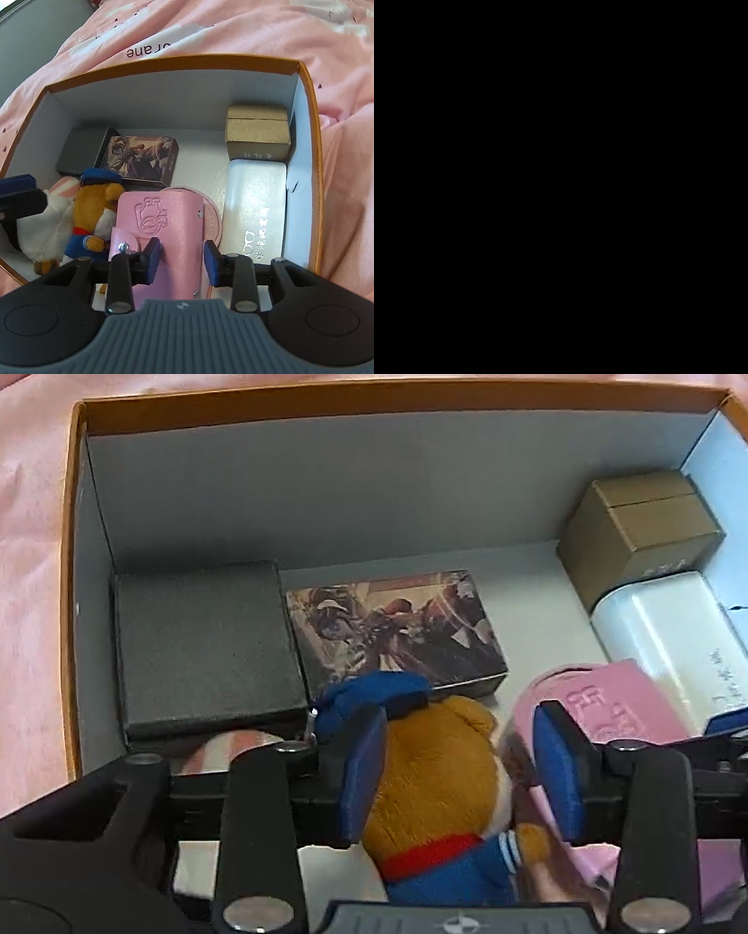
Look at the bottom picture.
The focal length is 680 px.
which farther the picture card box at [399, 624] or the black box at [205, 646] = the picture card box
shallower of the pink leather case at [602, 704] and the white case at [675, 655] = the pink leather case
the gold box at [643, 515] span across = 55mm
